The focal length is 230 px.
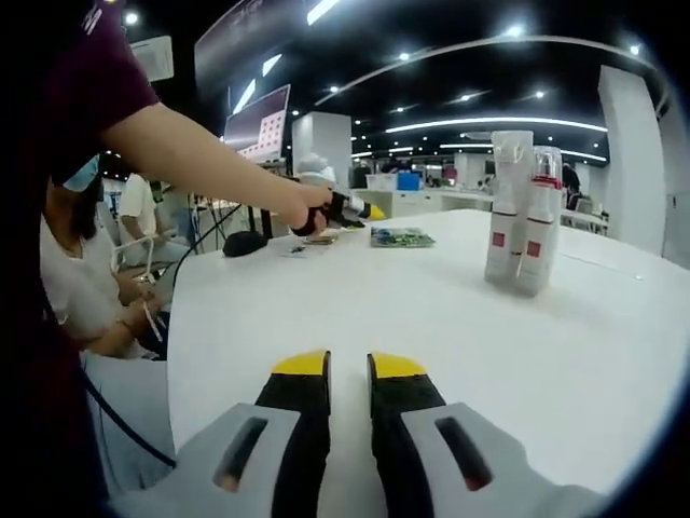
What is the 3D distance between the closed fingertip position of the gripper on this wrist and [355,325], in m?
0.058

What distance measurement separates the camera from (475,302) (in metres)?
0.209

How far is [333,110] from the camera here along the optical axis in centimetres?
444.6

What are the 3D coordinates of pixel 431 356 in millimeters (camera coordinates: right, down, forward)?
(58, 73, 143)

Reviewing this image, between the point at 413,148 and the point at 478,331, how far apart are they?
585.9cm

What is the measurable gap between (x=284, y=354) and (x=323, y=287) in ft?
0.374

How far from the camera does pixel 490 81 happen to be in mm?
2387

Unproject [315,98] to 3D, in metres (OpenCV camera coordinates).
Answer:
(-0.687, -3.114, 3.800)

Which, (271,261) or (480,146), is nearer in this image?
(271,261)

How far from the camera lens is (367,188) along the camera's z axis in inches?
141.94

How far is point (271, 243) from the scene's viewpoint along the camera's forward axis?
1.467 feet

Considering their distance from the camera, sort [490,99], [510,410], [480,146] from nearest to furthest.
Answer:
[510,410] < [490,99] < [480,146]

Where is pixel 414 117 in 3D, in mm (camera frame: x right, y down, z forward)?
(1521, -3186, 4500)

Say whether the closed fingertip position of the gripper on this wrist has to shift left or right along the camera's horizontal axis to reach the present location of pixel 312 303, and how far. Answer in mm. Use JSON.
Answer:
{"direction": "left", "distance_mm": 48}

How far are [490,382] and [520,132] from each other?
271 mm

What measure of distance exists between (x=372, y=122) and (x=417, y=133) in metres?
1.164

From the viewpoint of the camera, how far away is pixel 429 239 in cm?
45.2

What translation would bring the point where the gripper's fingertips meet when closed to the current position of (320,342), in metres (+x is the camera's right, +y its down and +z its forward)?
(-0.033, 0.012, 0.035)

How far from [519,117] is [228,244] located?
5.411m

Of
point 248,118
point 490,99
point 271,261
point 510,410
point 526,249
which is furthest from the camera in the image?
point 490,99

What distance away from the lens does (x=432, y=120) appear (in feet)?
14.091

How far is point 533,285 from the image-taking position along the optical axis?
0.603 feet

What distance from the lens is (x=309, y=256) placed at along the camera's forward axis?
361mm

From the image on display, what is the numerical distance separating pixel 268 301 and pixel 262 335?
58mm

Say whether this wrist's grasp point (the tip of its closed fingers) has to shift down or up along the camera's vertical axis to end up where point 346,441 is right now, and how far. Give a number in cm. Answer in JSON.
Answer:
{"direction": "down", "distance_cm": 3.7}

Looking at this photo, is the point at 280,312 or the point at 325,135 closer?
the point at 280,312

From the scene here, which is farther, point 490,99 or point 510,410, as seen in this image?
point 490,99
